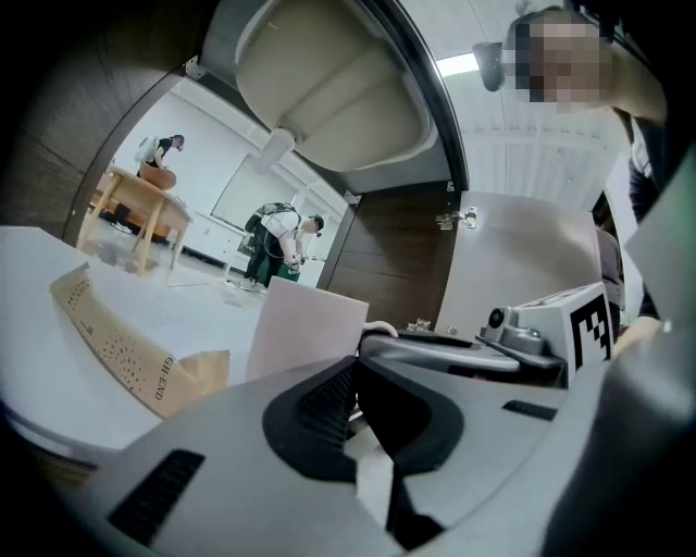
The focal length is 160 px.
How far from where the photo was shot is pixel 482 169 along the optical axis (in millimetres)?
1928

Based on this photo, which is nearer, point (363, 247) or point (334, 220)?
point (363, 247)

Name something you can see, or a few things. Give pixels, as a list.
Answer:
- mug (305, 325)

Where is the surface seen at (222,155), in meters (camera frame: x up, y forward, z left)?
(2.558, 2.417, 2.659)

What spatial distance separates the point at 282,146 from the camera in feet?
0.804

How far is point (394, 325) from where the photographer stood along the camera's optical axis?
39.0 cm

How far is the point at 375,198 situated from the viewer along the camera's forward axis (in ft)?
1.901

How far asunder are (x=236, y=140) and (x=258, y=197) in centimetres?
140.2

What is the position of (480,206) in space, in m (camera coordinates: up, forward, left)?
(0.175, 0.321, -0.317)

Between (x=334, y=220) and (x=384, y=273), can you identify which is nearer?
(x=384, y=273)

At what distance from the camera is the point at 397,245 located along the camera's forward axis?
0.460m

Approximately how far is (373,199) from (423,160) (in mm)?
232

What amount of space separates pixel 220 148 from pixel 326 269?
4098 mm

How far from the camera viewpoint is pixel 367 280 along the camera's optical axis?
19.20 inches

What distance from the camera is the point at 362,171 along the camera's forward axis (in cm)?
52.2

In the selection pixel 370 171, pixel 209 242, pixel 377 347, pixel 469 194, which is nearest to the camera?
pixel 377 347

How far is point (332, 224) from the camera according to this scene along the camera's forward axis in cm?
488.0

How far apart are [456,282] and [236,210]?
13.440 feet
